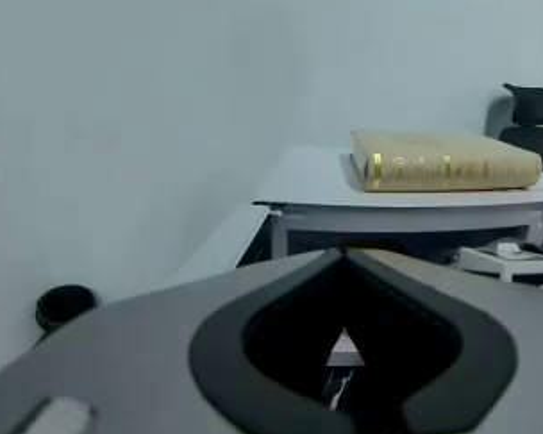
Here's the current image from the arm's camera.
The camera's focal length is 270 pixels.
- Estimate depth: pixel (445, 33). Report lengths in centimeters. Use a full sentence.
- Pixel (445, 33) sits 64.3 cm from the camera.
- I'm wondering how far pixel (292, 50) is from pixel (540, 124). Report lengths in centimeters. Use a full sentence.
- Measured in 3D, the distance from pixel (540, 124) to pixel (292, 50) is 98.1 cm.
- Checking: how far is pixel (268, 91) from pixel (477, 116) in centimeters? Use a full sentence.
- Measured in 3D, the distance from pixel (268, 91) to pixel (477, 116) is 79.0 cm.
